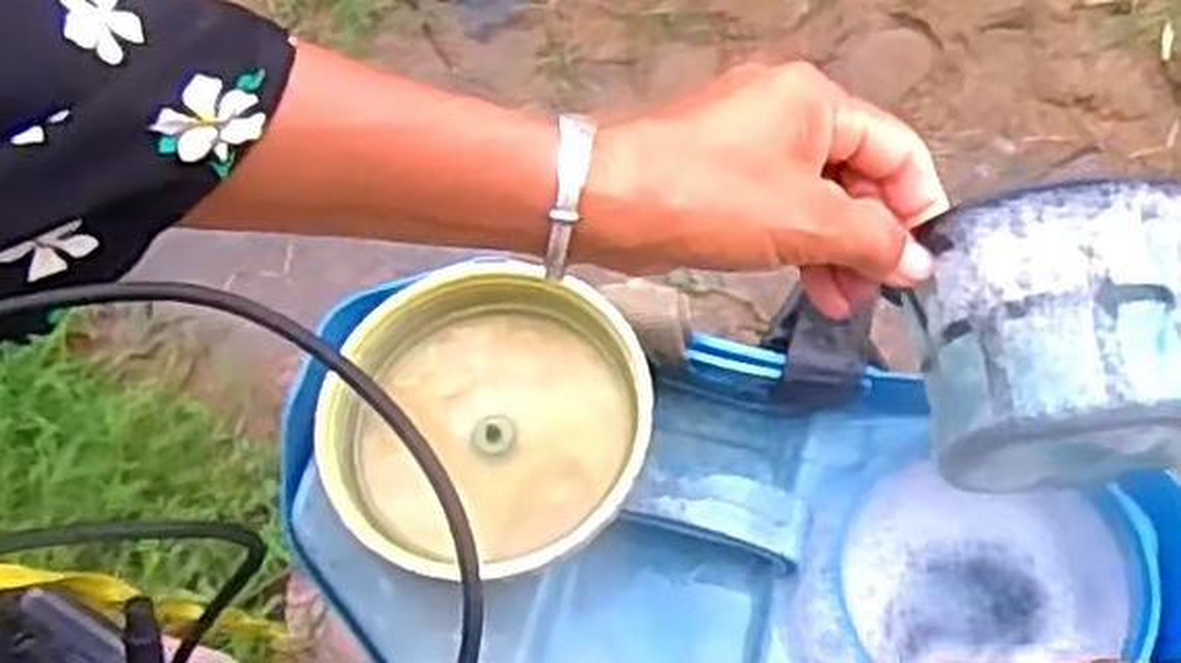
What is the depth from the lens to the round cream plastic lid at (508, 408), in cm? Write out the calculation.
Edge pixels: (314, 421), (652, 421)
Actual size parallel to the image plane ≈ 14.0 cm
Size in the image = 652 - 314 = 338 px
Focal length ≈ 1250 px
Distance from the camera = focal length × actual size / size in the image = 1250 × 14.0 / 338 = 51.8 cm
